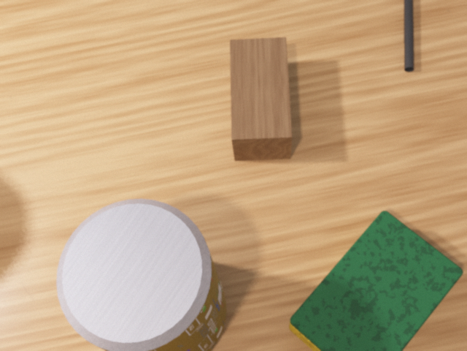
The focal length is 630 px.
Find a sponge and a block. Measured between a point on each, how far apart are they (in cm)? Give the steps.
Sponge: at (376, 292), depth ≈ 36.3 cm
Block: at (260, 99), depth ≈ 41.0 cm
Difference in the image plane ≈ 13.3 cm
Depth difference = 41.0 − 36.3 = 4.7 cm
Distance = √(difference in the image plane² + depth difference²) = √(13.3² + 4.7²) = 14.1 cm
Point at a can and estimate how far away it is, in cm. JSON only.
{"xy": [141, 280], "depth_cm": 29.2}
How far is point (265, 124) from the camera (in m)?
0.403
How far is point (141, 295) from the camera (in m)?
0.290
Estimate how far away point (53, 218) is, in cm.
42.4
